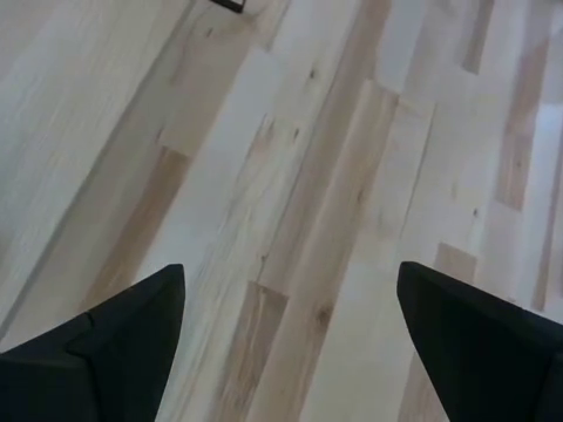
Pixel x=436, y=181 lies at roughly 428 millimeters from the camera.
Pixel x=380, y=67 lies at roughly 451 millimeters from the camera.
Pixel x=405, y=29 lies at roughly 478 millimeters from the camera.
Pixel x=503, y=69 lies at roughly 504 millimeters from the camera.
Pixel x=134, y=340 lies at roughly 70 millimeters from the camera.
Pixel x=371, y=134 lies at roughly 422 millimeters from the camera.
